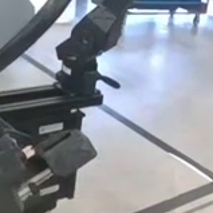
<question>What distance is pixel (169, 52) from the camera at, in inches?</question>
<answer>~181.4 inches</answer>
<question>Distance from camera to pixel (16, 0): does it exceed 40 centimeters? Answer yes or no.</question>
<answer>no</answer>
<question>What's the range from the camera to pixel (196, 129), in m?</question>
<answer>~2.856 meters</answer>
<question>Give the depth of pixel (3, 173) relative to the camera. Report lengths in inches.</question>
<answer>~8.0 inches</answer>
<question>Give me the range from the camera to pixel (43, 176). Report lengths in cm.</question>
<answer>~25.7 centimeters</answer>
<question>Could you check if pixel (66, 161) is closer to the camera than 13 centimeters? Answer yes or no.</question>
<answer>no</answer>
